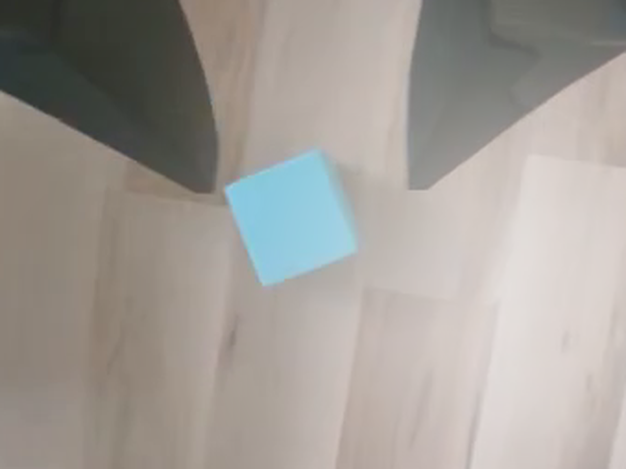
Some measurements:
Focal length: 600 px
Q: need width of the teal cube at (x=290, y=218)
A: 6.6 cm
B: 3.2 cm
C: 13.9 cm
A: B: 3.2 cm
